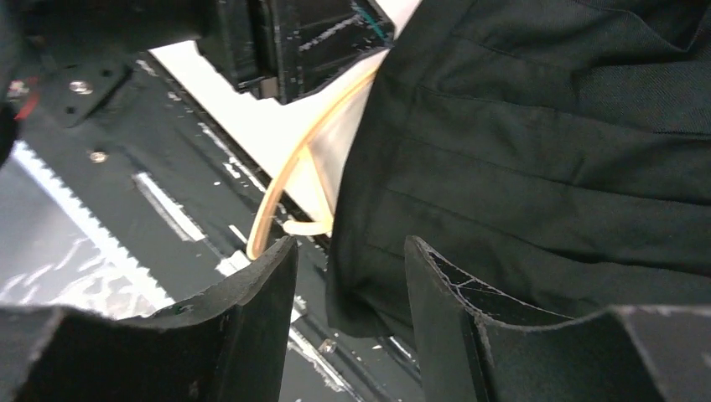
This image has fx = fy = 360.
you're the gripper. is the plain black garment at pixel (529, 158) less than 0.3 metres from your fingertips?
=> Yes
